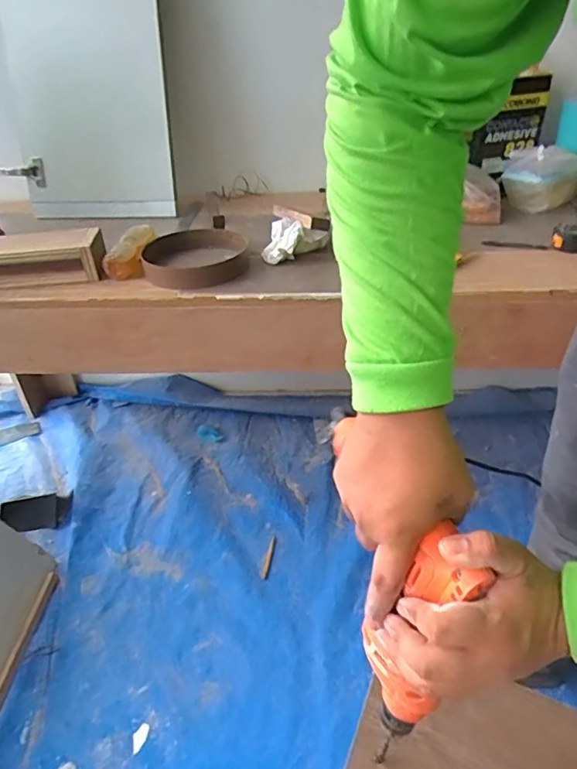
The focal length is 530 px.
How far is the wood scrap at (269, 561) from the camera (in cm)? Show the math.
Edge pixels: (273, 535), (263, 580)
True span ≈ 10.1 cm
Apparent span = √((273 − 263)² + (580 − 535)²) = 46 px
Depth = focal length × true span ÷ apparent span = 530 × 10.1 ÷ 46 = 116.4 cm
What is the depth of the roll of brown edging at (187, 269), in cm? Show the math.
Edge pixels: (142, 264), (248, 254)
True span ≈ 18.9 cm
Apparent span = √((248 − 142)² + (264 − 254)²) = 106 px
Depth = focal length × true span ÷ apparent span = 530 × 18.9 ÷ 106 = 94.5 cm
